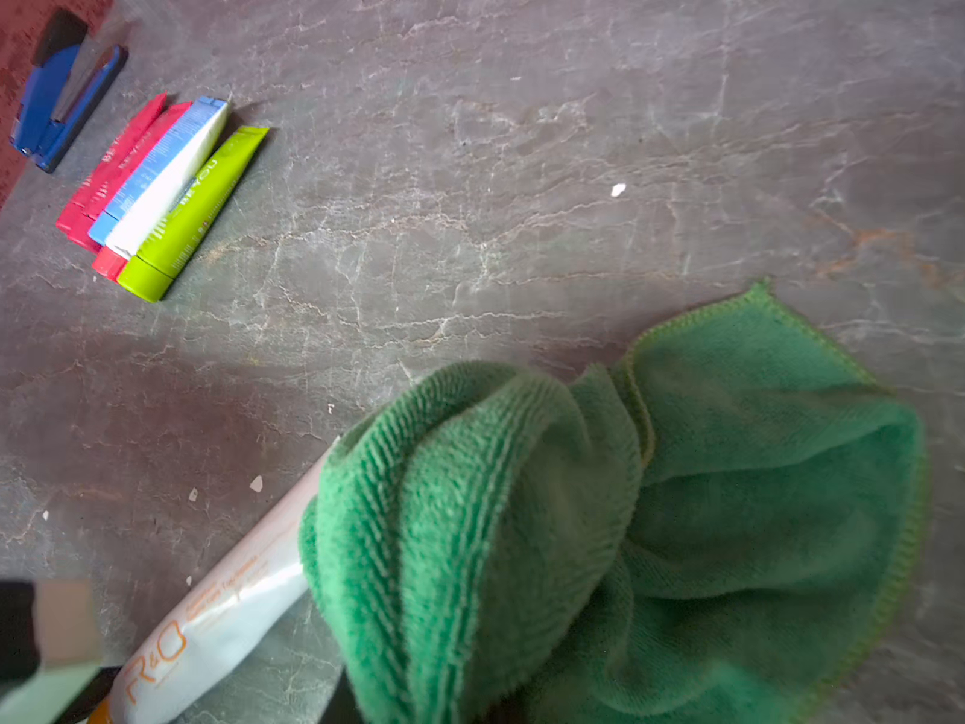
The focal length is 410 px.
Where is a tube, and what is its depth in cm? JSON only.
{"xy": [224, 615], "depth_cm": 19.2}
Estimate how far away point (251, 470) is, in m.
0.238
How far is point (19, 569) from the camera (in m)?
0.290
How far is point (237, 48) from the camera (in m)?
0.387
